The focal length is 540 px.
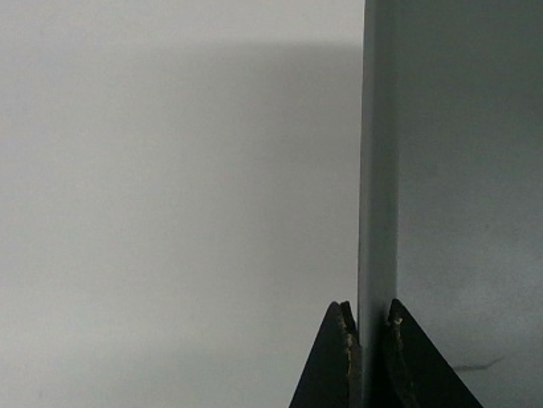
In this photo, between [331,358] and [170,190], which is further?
[170,190]

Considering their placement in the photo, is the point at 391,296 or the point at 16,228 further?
the point at 16,228

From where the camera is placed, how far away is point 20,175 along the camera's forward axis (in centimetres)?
27.0

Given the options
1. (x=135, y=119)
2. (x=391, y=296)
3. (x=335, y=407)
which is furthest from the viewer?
(x=135, y=119)

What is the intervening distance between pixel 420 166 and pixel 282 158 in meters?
0.159

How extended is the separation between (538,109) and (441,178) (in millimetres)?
27

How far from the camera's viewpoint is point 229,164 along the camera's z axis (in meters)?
0.270

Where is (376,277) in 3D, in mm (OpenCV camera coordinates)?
(21, 14, 105)

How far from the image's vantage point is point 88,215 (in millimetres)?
262

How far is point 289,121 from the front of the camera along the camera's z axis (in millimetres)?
277

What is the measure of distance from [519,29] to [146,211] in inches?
7.50

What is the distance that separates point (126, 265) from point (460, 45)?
18.5 cm

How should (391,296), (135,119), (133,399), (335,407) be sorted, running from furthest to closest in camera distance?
(135,119), (133,399), (391,296), (335,407)

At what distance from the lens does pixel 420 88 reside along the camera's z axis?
11.9 cm

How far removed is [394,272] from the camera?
11.0 cm

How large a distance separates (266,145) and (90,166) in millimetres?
87

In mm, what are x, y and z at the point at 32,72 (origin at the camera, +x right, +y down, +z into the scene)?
(-125, -69, 290)

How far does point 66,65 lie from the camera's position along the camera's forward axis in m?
0.291

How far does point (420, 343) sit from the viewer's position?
0.082 metres

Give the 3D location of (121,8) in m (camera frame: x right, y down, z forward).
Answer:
(-0.083, -0.109, 0.303)

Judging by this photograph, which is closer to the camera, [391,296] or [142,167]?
[391,296]

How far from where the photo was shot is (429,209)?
0.365 ft

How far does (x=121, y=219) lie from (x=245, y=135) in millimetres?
73
